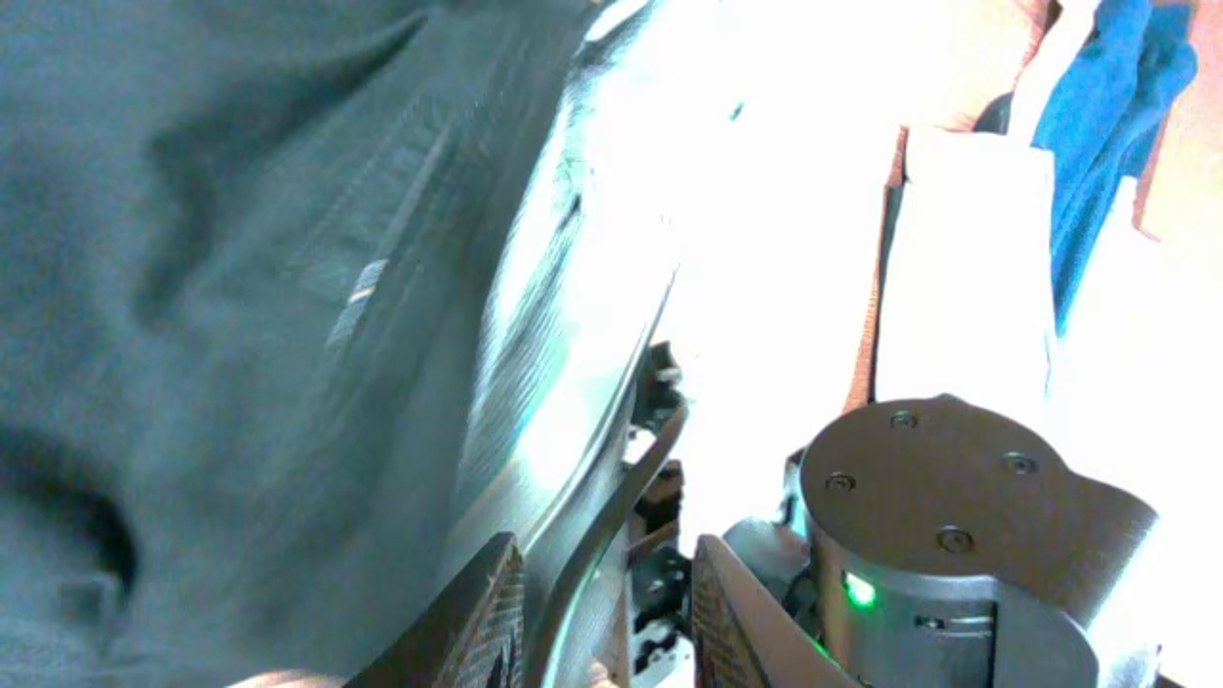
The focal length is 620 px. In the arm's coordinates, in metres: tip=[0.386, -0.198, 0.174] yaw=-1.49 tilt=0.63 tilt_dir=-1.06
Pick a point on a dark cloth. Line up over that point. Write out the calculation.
Dark cloth: pixel (270, 151)
Where the gripper would land: (353, 346)
Gap right in the image ≈ -0.023 m
Gap up in the image ≈ 0.072 m
Image right, in the arm's axes = (cos(yaw), sin(yaw)) = (cos(-1.49), sin(-1.49)) = (0.081, -0.997)
Image up, in the arm's axes = (-sin(yaw), cos(yaw)) = (0.997, 0.081)
Move = gap right × image right + gap up × image up = -0.023 × (0.081, -0.997) + 0.072 × (0.997, 0.081) = (0.070, 0.029) m
Goal = tip + move = (0.386, -0.198) + (0.070, 0.029) = (0.456, -0.169) m
Distance to move = √(0.070² + 0.029²) = 0.076 m
Already lined up (within 0.02 m)? 0.076 ≥ 0.02, so no
